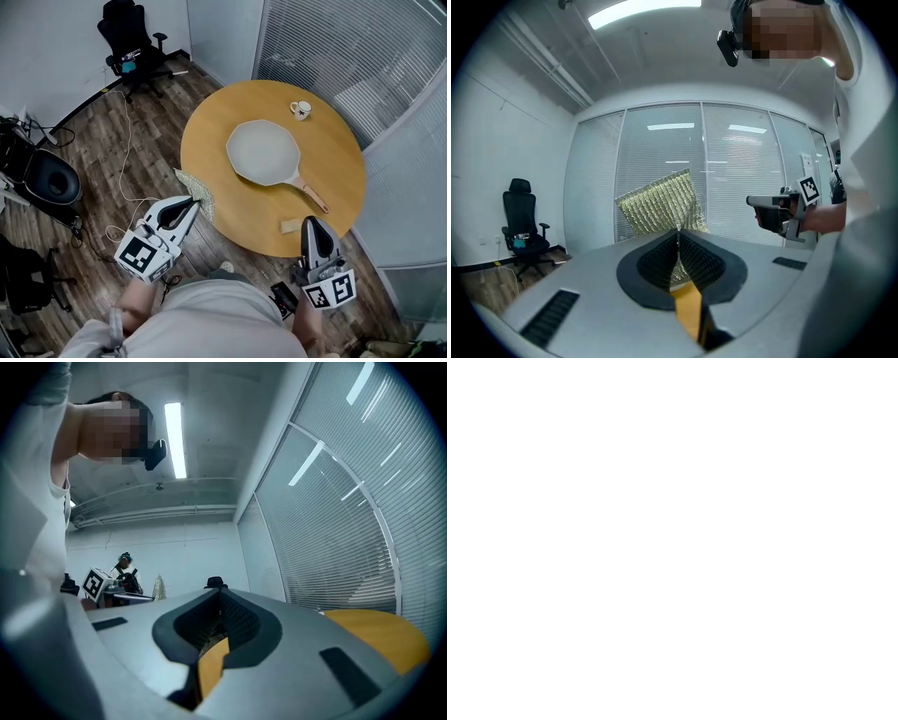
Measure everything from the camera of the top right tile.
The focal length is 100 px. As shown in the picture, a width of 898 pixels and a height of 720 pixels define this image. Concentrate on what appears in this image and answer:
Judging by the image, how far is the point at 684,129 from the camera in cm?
127.3

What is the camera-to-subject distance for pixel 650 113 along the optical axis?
1.358 metres

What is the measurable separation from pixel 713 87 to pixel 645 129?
1267 millimetres

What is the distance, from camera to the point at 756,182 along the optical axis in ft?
3.596

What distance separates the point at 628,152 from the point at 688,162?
2.551ft

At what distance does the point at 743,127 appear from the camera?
122.0cm

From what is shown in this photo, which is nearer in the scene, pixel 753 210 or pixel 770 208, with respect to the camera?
pixel 770 208

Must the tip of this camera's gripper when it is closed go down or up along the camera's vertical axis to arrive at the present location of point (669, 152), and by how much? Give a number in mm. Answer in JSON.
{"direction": "up", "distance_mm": 354}

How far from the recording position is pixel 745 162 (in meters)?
1.148

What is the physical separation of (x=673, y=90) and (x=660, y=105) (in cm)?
36.4

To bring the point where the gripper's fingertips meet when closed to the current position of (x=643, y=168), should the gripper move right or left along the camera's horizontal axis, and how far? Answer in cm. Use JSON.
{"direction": "left", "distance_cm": 41.4}

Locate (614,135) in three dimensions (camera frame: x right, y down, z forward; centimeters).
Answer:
(-92.4, -62.6, 135.8)

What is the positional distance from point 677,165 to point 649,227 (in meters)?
1.121

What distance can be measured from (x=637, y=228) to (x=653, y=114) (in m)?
1.589

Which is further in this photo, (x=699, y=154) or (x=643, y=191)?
(x=699, y=154)

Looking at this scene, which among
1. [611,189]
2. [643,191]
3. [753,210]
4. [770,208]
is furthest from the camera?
[611,189]

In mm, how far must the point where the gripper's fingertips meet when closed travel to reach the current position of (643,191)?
59

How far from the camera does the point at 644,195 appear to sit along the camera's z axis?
110 millimetres

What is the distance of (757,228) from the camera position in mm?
1002

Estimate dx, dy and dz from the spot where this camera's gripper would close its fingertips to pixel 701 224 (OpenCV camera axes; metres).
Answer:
(0.021, 0.003, 0.008)

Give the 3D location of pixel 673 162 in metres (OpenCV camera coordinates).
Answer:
(-0.040, -0.178, 1.218)

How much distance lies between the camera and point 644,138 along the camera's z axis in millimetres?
1301

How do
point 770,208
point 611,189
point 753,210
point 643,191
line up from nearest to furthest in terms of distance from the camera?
point 643,191 < point 770,208 < point 753,210 < point 611,189

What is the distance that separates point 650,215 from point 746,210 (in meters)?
1.300

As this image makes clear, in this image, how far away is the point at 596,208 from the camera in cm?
121.8

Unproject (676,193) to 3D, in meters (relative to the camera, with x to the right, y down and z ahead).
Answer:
(-0.001, 0.018, 0.118)
